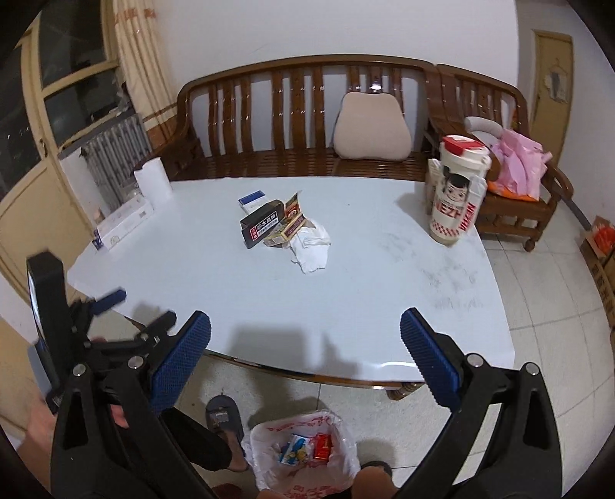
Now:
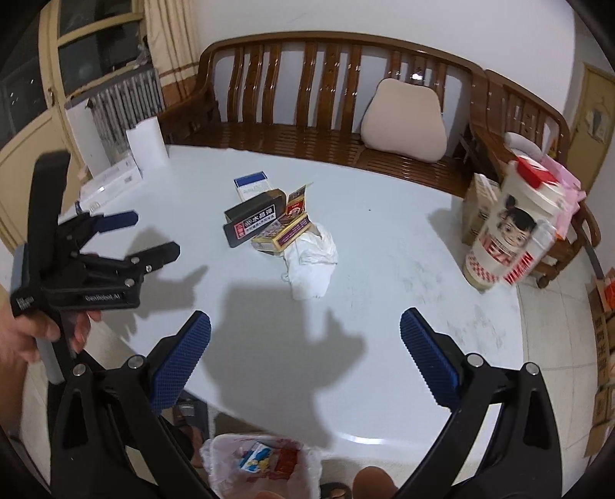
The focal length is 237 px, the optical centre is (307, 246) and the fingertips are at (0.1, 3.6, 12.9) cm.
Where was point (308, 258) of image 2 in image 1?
[309, 241]
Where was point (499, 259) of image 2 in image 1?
[451, 215]
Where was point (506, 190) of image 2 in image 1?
[442, 163]
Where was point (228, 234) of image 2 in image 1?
[246, 237]
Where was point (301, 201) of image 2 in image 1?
[296, 205]
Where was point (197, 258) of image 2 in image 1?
[222, 261]
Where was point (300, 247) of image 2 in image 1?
[301, 236]
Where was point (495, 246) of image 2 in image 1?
[445, 206]
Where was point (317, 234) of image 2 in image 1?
[312, 226]
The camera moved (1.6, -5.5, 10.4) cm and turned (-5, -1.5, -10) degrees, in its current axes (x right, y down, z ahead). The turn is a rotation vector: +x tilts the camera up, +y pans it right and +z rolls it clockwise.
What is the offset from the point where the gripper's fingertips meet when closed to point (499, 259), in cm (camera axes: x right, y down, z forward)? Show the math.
Same point in image 1: (451, 215)
Lens distortion: too large to triangulate
Estimated depth ≈ 22.7 cm
Right of the camera ≈ 24.3 cm
Down from the camera ≈ 1.6 cm
From the fingertips = (right, down, depth) − fingertips = (24.3, 1.6, 22.7) − (0.1, 3.6, 12.9) = (24.2, -2.0, 9.8) cm
Between the fingers? no
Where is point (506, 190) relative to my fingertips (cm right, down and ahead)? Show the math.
Same point in image 1: (442, 163)
Lens distortion: too large to triangulate
Estimated depth ≈ 19.6 cm
Right of the camera ≈ 23.0 cm
Down from the camera ≈ -6.5 cm
From the fingertips = (right, down, depth) − fingertips = (23.0, -6.5, 19.6) − (0.1, 3.6, 12.9) = (22.9, -10.1, 6.7) cm
Between the fingers? no
